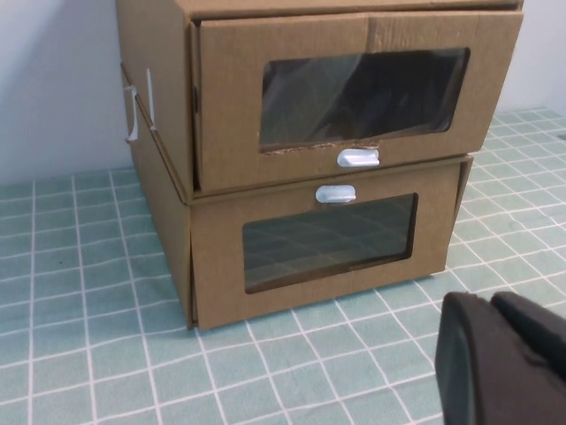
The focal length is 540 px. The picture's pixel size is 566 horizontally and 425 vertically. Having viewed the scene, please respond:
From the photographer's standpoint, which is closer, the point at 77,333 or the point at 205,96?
the point at 205,96

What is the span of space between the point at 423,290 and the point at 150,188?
31.8 cm

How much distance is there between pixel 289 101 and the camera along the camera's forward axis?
0.403 metres

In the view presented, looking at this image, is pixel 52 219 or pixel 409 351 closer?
pixel 409 351

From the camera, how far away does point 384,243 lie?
21.27 inches

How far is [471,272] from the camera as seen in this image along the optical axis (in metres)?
0.593

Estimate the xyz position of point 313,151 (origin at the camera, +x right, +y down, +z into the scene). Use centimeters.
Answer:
(2.3, -5.4, 43.5)

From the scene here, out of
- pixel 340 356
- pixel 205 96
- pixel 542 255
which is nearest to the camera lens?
pixel 205 96

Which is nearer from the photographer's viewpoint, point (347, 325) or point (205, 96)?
point (205, 96)

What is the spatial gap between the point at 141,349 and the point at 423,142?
310 millimetres

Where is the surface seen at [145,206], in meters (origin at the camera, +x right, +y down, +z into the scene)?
(-0.173, -0.014, 0.670)

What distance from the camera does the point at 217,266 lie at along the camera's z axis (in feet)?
1.521

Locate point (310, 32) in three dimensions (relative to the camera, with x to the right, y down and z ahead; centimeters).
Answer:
(1.8, -12.9, 37.4)

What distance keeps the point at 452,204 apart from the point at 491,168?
0.978ft

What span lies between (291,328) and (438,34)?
286 millimetres

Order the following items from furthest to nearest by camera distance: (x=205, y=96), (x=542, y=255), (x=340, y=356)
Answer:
(x=542, y=255) > (x=340, y=356) > (x=205, y=96)

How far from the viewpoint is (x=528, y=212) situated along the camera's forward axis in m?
0.703

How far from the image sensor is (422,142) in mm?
476

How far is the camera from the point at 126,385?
44.7 cm

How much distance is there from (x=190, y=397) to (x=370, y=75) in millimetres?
295

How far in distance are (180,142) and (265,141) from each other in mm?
65

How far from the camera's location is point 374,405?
1.451 feet

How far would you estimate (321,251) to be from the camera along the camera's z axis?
0.511m
